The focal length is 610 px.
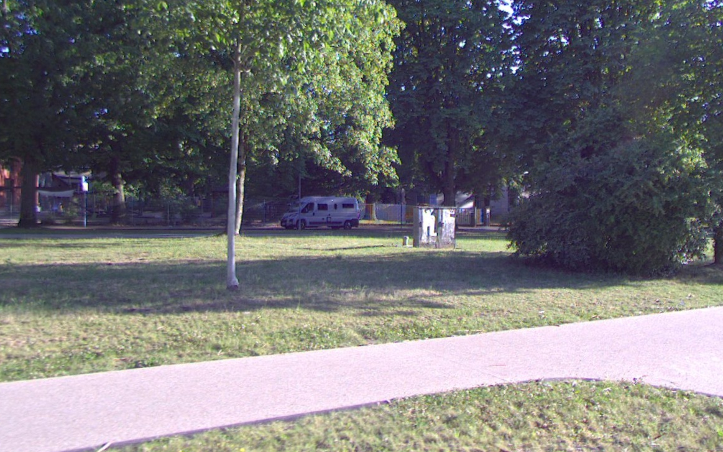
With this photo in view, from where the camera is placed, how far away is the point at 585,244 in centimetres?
1296

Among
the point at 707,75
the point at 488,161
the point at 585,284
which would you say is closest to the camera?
the point at 585,284

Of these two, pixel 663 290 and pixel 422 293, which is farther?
pixel 663 290

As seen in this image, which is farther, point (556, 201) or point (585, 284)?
point (556, 201)

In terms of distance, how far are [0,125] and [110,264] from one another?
50.7 feet

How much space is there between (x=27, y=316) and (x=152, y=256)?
7354 millimetres

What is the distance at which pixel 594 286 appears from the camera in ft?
33.5

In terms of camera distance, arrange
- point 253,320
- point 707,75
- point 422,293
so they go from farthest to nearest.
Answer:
point 707,75
point 422,293
point 253,320

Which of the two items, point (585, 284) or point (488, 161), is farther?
point (488, 161)

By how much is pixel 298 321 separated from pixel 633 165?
316 inches

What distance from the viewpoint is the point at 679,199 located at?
11683 millimetres

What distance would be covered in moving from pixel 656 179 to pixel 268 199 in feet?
153

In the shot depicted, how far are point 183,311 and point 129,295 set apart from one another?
4.10ft

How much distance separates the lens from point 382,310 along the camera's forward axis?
7.67 meters

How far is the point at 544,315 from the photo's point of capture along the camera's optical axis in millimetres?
8256

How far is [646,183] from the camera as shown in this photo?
1166cm

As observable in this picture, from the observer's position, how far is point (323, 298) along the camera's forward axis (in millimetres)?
7861

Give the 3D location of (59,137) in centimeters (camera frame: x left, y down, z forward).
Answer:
(1385, -389, 2783)

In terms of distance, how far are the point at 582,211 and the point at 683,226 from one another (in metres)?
1.98

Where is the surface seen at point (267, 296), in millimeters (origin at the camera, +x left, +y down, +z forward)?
(1176, 854, 7668)

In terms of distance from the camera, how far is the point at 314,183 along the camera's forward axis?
54.6 m

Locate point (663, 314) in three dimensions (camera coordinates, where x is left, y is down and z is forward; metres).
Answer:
(-4.20, 1.18, 8.58)

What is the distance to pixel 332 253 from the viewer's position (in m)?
15.0
